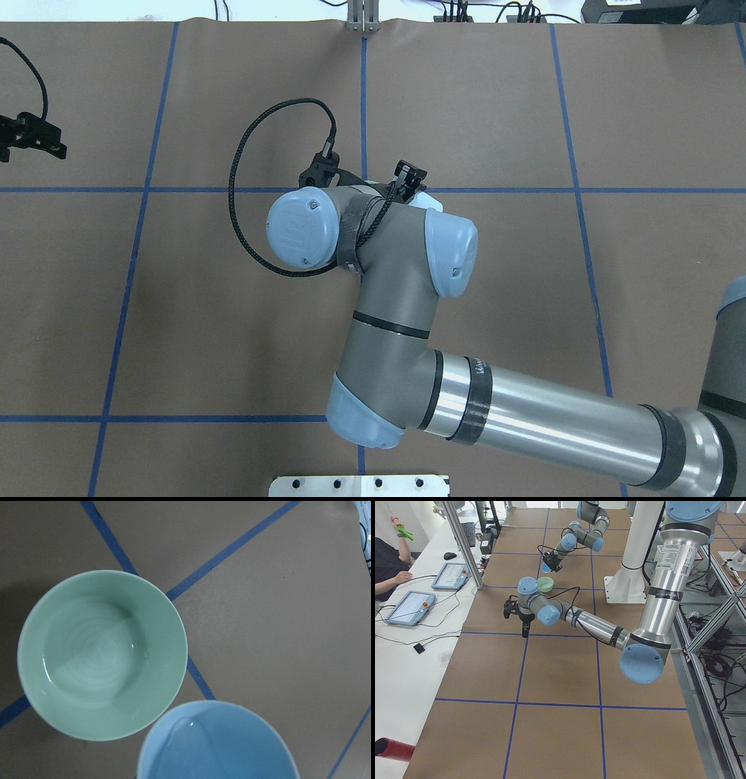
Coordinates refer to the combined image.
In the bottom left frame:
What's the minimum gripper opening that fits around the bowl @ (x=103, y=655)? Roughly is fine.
Somewhere near 0.12 m.
